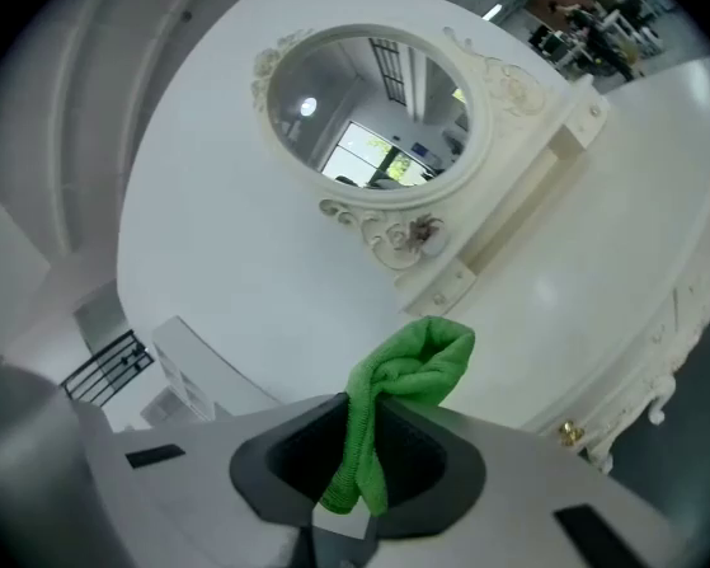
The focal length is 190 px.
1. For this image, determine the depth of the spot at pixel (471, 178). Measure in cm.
39 cm
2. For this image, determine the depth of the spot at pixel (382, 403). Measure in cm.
9 cm
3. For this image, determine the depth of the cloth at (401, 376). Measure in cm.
10 cm
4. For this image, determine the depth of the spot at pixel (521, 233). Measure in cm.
31 cm
